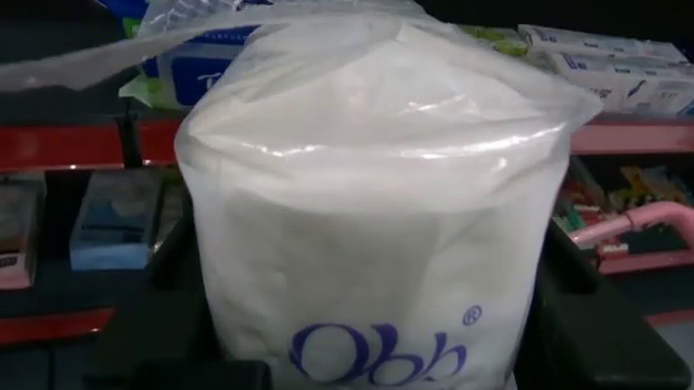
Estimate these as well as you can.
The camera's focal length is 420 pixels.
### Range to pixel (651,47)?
about 51.1 centimetres

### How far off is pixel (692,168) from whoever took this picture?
about 108.3 centimetres

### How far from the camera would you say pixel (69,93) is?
about 34.8 centimetres

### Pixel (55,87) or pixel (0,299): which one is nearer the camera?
pixel (55,87)

